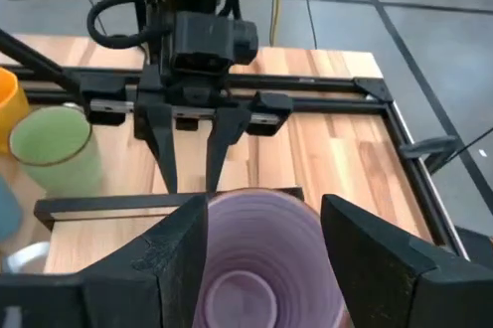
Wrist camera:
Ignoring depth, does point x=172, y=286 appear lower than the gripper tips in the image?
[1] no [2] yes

2

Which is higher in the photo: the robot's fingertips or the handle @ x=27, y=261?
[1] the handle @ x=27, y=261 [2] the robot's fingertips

2

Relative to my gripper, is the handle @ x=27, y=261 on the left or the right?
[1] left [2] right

1

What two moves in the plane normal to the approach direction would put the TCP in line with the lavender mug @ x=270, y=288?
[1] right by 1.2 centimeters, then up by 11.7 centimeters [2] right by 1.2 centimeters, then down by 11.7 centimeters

2

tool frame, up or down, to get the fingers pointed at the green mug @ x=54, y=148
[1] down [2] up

1

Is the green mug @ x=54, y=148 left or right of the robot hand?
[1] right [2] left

2

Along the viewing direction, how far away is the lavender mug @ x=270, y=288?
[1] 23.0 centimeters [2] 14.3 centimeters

1

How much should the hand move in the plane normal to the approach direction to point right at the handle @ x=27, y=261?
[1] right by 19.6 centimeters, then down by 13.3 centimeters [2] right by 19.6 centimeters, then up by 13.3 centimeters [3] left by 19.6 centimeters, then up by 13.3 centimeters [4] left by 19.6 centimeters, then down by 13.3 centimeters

4

